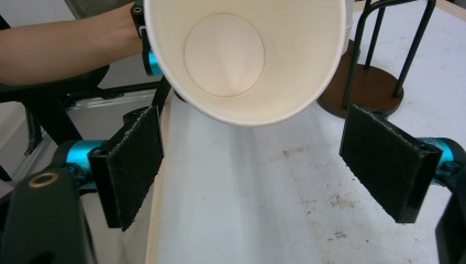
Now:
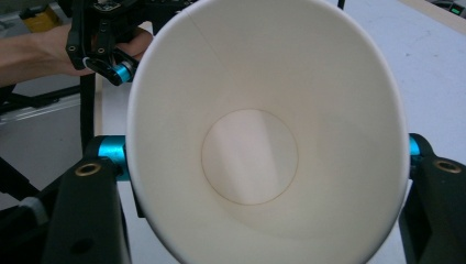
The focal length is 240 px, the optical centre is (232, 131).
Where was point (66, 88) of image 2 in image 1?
[131, 85]
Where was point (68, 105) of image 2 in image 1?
[131, 100]
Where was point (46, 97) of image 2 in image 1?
[114, 90]
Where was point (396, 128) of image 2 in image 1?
moved
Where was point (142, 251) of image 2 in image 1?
[194, 231]
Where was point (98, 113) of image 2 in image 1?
[168, 105]
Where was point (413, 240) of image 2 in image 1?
on the gripper
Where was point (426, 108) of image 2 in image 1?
out of view
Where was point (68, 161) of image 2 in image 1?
hidden
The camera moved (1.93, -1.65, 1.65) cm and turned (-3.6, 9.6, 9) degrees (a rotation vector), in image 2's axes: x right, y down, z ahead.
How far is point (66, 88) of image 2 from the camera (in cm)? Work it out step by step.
Match in image 1: (131, 85)
Lens distortion: small
Corrected for the turn = (131, 85) rotated by (3.6, -9.6, -9) degrees = (70, 86)
Shift in x = 70 − 66 = 4 px, too small to triangulate
Depth ≈ 150.1 cm
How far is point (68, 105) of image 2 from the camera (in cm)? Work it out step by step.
Match in image 1: (131, 100)
Lens distortion: small
Corrected for the turn = (131, 100) rotated by (3.6, -9.6, -9) degrees = (73, 102)
Shift in x = 73 − 68 = 5 px, too small to triangulate
Depth ≈ 139.3 cm
